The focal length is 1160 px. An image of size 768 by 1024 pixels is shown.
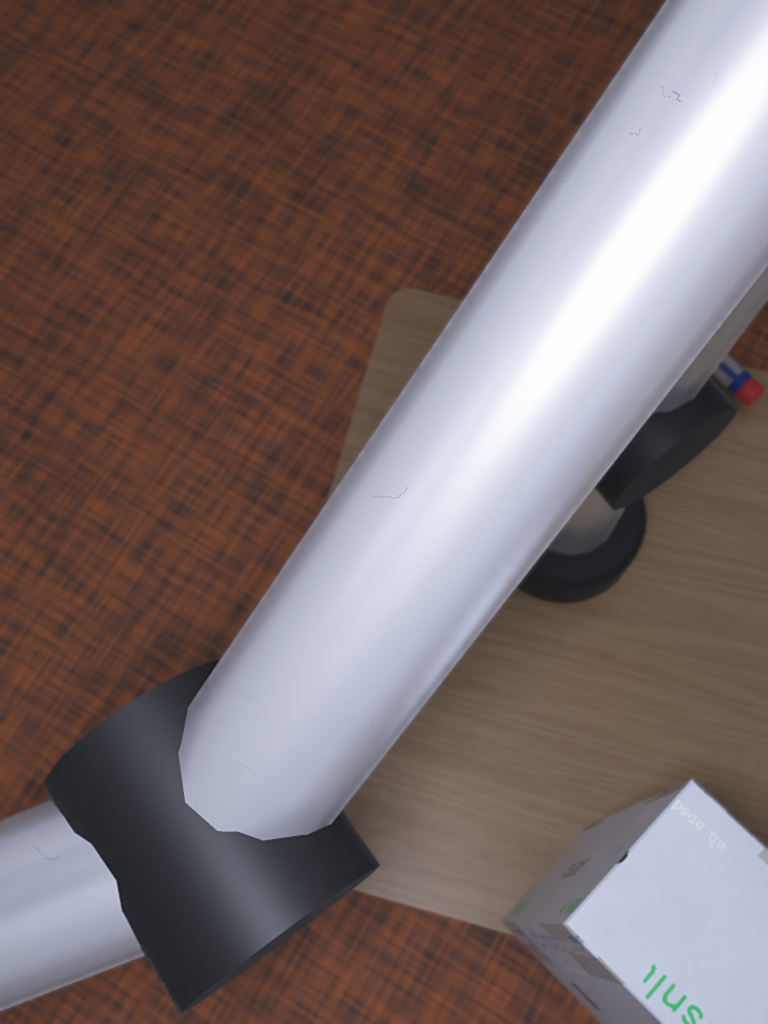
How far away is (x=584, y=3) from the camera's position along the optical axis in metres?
0.72

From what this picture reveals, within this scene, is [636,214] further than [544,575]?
No

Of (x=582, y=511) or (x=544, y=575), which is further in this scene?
(x=544, y=575)

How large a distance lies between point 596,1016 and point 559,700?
0.14 meters

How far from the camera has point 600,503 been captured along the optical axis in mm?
497

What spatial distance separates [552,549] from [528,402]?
349 millimetres

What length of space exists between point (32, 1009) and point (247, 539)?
0.803 ft

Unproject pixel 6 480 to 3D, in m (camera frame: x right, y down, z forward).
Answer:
(-0.202, -0.017, 0.621)

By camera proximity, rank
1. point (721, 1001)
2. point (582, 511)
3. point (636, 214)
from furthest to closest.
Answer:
point (582, 511), point (721, 1001), point (636, 214)

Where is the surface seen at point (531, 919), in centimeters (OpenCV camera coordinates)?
(5.5, 15.3, 43.6)

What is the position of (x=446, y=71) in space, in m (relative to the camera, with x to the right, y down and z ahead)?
(0.038, -0.269, 0.707)

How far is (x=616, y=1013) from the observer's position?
43.2 cm

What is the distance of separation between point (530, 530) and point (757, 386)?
0.42 meters

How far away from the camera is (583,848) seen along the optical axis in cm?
48.4

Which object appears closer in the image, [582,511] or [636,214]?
[636,214]

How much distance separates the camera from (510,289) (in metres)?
0.22

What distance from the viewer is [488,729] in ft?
1.89

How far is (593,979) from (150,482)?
0.34m

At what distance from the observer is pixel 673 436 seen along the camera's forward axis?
1.351 ft

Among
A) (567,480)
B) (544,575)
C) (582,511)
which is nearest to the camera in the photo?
(567,480)

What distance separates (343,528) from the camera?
0.25m

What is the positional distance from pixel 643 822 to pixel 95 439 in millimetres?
373

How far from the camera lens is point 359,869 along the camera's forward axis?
0.915ft
